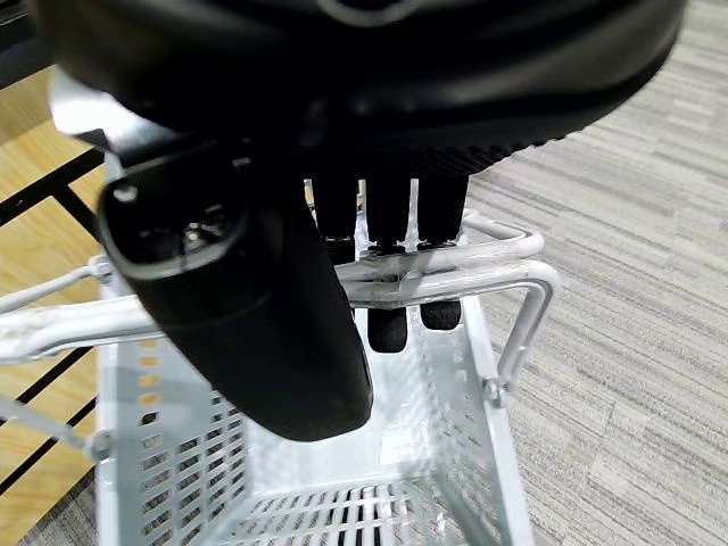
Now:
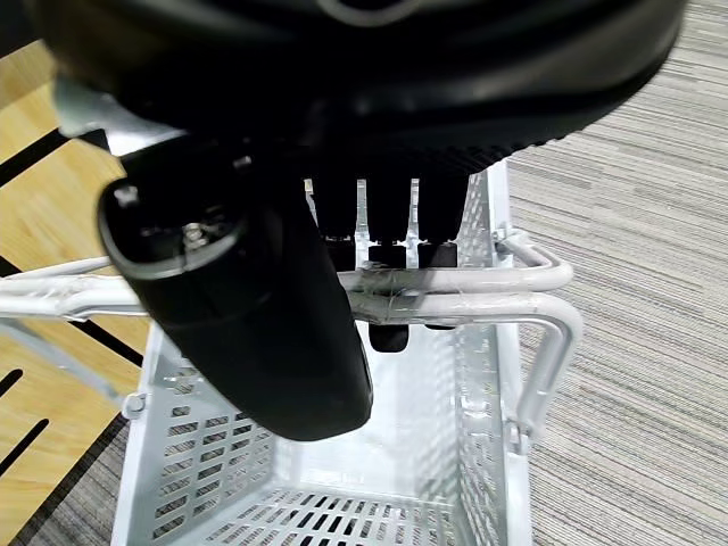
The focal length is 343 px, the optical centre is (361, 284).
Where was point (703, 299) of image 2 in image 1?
out of view
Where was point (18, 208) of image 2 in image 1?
hidden
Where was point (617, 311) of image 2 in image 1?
[691, 351]
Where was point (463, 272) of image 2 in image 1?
moved
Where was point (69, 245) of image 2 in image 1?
hidden
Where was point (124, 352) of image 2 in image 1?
hidden
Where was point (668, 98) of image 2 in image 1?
out of view
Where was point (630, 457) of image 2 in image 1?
[692, 509]
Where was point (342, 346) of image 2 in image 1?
on the gripper
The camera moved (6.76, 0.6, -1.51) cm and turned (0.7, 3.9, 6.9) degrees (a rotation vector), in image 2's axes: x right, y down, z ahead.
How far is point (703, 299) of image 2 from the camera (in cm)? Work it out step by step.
Same point in image 1: out of view, so can't triangulate
Estimated depth ≈ 68.1 cm
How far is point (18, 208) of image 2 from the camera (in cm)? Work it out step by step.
Same point in image 1: hidden, so can't triangulate
Estimated depth ≈ 35.0 cm
